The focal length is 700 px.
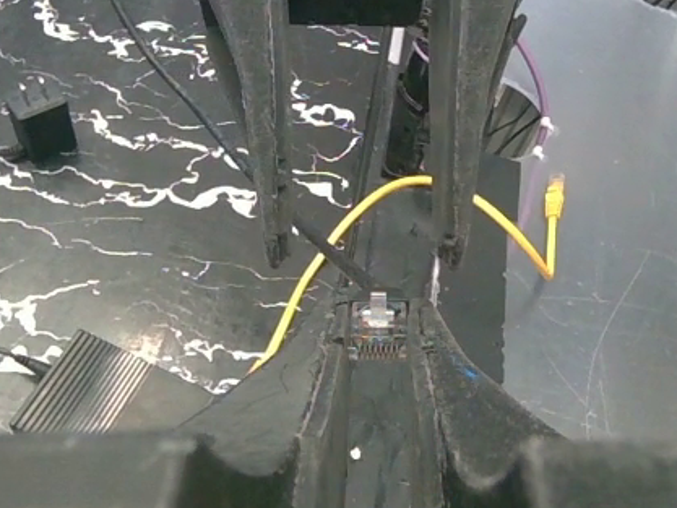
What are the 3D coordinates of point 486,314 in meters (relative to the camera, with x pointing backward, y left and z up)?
(-0.508, -0.109, -0.044)

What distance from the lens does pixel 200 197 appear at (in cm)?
52.4

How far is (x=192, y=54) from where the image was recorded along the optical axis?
0.597 m

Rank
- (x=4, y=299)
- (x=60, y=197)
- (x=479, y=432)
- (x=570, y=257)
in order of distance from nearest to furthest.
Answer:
1. (x=479, y=432)
2. (x=4, y=299)
3. (x=60, y=197)
4. (x=570, y=257)

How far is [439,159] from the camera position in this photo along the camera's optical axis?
0.156 m

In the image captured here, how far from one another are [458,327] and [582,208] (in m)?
0.169

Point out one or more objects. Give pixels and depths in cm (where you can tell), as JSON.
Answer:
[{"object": "small clear plug", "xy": [382, 312]}, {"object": "black adapter", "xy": [43, 127], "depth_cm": 49.5}, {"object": "flat ribbed black box", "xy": [94, 383], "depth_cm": 41.6}, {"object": "yellowish connector", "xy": [554, 198], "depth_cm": 56.3}]

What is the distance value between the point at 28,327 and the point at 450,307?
28.0cm

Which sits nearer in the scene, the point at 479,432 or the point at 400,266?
the point at 479,432

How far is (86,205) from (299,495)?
1.569 feet

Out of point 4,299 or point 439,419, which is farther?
point 4,299

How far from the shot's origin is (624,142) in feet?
2.057

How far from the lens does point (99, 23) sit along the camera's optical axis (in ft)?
1.962

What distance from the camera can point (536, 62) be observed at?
0.665 metres

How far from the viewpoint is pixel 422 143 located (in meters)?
0.568

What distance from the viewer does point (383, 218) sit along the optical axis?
0.541m

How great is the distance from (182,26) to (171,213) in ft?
0.642

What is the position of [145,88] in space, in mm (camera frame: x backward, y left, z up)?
(-570, 154, 133)
